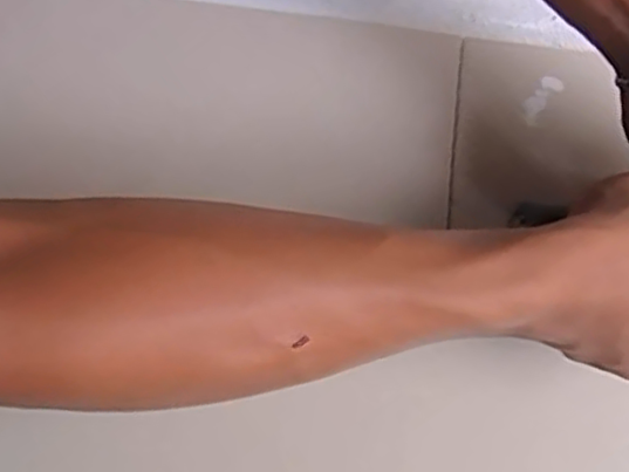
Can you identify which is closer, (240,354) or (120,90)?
(240,354)

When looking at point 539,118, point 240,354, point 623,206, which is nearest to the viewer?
point 240,354

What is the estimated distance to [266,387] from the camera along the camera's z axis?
293 millimetres

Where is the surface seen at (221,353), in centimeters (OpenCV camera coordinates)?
(-3.4, 4.3, 27.2)

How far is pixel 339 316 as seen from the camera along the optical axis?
11.10 inches

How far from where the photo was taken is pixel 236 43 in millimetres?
488

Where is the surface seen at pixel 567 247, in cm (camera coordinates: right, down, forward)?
(10.2, 0.5, 30.3)

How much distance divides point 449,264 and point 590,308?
2.52 inches

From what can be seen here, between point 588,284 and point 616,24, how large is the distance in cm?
12.9

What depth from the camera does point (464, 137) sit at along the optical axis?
0.46 meters

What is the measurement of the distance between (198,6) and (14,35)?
118mm

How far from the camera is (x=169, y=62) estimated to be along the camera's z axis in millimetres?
484

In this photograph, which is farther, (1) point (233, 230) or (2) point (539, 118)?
(2) point (539, 118)

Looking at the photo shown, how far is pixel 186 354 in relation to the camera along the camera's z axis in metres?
0.27

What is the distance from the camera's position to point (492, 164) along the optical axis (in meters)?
0.46

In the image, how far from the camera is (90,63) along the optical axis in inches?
18.72

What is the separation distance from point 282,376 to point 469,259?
8.7 centimetres

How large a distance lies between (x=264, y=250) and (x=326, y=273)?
2.5 cm

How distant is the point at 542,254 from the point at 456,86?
7.84 inches

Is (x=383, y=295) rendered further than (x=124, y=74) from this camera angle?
No

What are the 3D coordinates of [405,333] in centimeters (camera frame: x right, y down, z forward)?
(3.6, 3.8, 29.4)

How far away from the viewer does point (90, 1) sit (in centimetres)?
47.5

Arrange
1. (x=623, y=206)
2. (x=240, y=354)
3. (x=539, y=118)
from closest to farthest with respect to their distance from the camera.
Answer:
(x=240, y=354), (x=623, y=206), (x=539, y=118)
